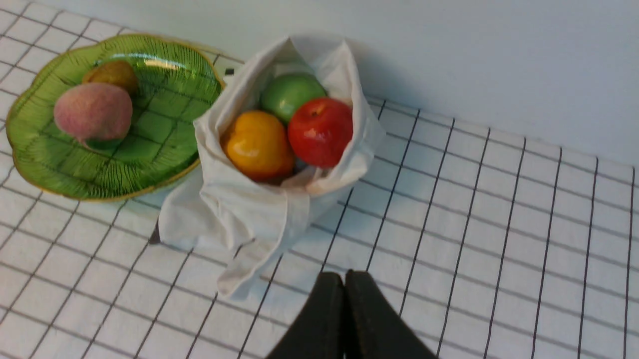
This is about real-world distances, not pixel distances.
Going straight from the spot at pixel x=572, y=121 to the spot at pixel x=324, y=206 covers 12.7 inches.
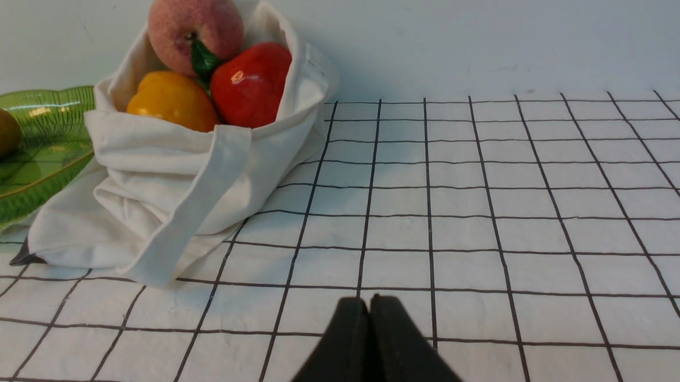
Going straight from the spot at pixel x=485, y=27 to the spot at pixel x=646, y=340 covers 13.6 inches.
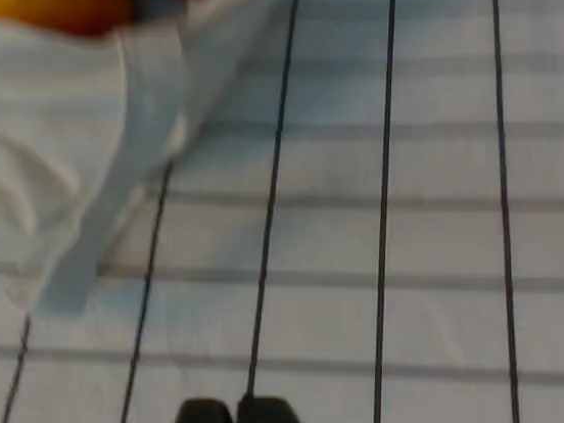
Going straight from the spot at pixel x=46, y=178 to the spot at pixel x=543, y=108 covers 8.8 inches.
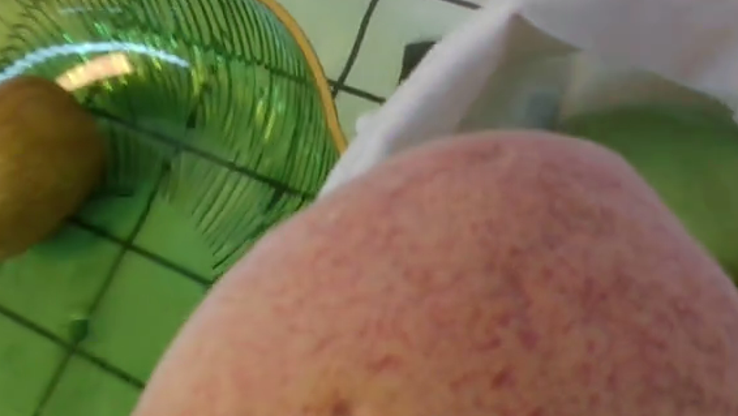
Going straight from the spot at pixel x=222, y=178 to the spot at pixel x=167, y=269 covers 1.4 inches.
